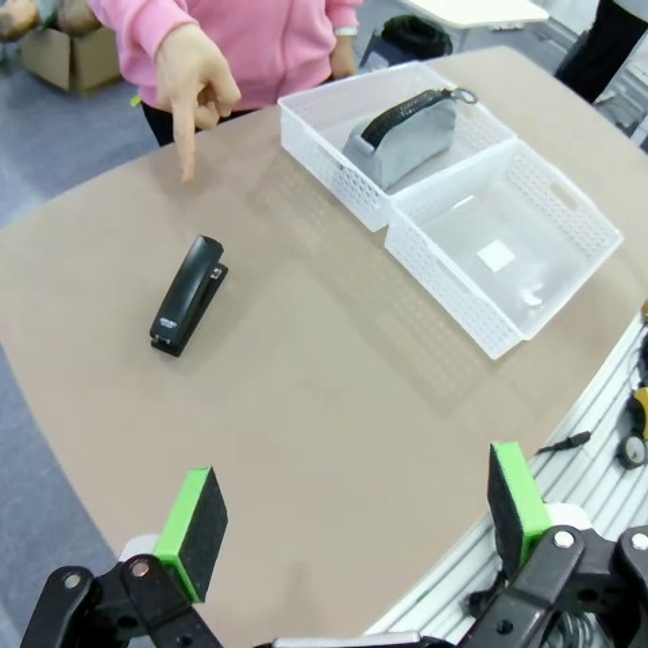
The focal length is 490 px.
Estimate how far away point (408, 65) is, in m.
0.692
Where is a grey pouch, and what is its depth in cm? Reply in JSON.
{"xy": [388, 147], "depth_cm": 59.3}
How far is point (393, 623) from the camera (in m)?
0.505
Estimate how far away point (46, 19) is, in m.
1.695
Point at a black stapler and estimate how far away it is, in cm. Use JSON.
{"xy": [199, 277], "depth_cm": 46.9}
